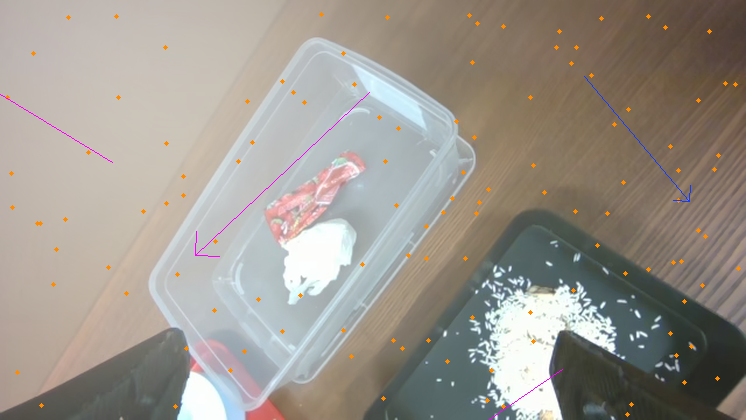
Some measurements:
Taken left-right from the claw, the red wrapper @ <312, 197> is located 6.7 cm to the left.
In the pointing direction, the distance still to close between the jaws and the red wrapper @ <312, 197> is 32.5 cm.
